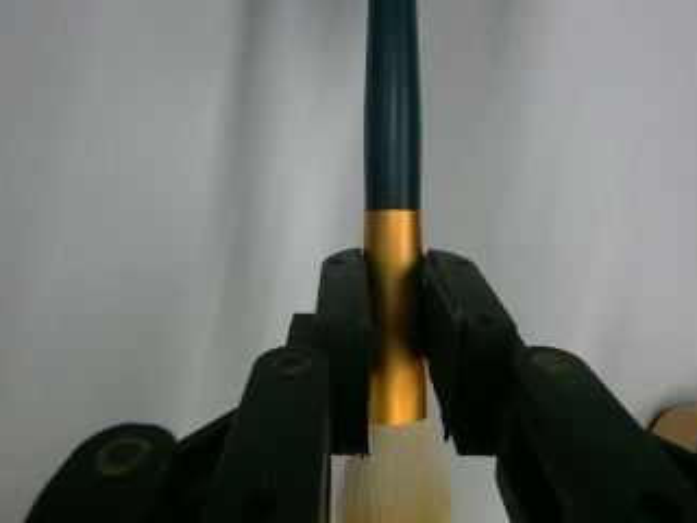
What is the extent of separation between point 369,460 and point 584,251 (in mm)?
151

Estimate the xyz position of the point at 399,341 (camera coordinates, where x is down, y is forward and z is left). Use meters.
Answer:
(0.014, 0.084, -0.009)

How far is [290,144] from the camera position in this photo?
0.17 metres

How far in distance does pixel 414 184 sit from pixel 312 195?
0.09m

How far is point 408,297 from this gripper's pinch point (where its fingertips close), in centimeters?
2.8

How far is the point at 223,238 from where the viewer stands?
162 mm

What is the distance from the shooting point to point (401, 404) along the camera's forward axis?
0.08m

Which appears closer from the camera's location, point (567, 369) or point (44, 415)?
point (567, 369)

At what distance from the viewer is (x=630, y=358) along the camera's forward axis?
0.663 feet

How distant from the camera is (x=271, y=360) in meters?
0.07

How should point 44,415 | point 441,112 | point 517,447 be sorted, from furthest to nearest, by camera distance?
1. point 441,112
2. point 44,415
3. point 517,447

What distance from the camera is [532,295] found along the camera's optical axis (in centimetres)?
19.0

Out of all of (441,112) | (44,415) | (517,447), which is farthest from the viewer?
(441,112)

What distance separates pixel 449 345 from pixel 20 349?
14.2cm

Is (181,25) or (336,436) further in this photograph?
(181,25)

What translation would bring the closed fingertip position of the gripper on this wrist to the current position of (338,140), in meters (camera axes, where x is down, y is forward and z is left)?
(-0.049, 0.056, 0.014)

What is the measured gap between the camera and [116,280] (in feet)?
0.51

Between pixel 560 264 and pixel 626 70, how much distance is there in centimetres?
8.6

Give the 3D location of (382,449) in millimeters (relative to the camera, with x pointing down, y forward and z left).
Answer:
(33, 82, -6)

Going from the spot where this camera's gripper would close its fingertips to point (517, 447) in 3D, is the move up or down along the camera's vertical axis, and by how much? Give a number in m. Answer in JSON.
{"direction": "down", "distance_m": 0.020}

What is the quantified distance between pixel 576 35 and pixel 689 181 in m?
0.08

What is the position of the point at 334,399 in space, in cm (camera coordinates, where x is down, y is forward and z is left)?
(2.1, 7.0, 0.2)

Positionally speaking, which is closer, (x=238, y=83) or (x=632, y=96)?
(x=238, y=83)

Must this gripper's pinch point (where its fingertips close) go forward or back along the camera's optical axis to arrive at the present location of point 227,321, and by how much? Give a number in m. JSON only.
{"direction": "forward", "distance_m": 0.051}

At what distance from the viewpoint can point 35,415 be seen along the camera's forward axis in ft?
0.50

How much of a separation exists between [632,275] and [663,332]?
0.100 ft

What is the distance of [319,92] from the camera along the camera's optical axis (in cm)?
16.6
